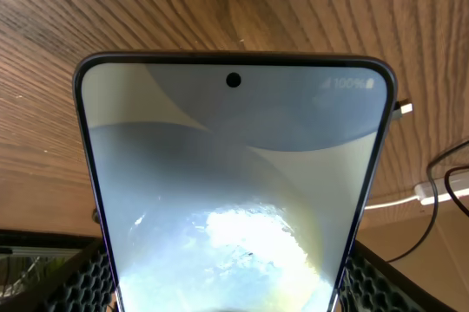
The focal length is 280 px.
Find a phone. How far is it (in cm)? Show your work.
Pixel: (234, 138)
Opposite edges: (92, 182), (370, 182)
Apparent size = 370 − 92 = 278 px
True size ≈ 7.4 cm
Depth = focal length × true size ÷ apparent size = 280 × 7.4 ÷ 278 = 7.5 cm
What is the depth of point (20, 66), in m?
0.124
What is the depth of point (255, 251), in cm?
8.7
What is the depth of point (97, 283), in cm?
8.5
